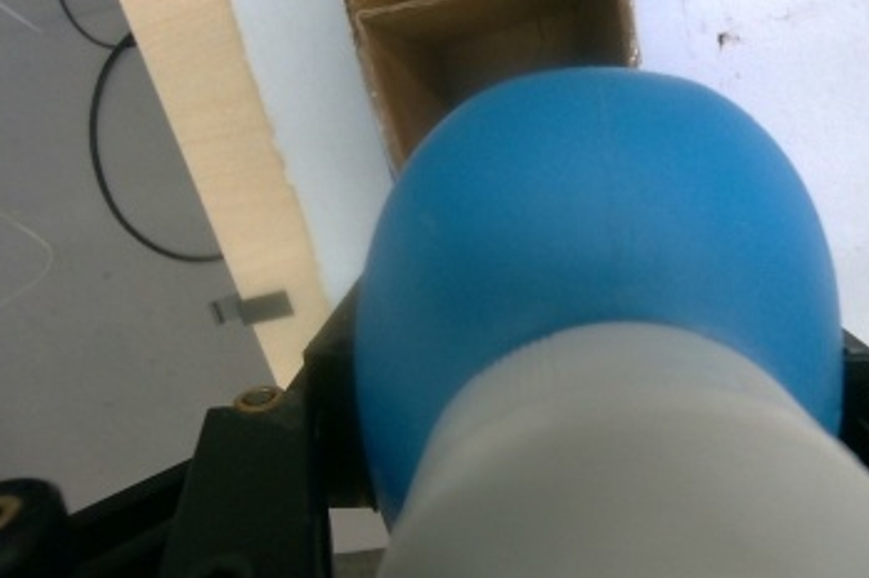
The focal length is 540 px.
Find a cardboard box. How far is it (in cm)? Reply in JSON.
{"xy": [486, 48], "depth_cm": 35.0}
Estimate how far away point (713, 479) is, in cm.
5.3
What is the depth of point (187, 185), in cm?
108.2
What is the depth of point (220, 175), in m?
0.406
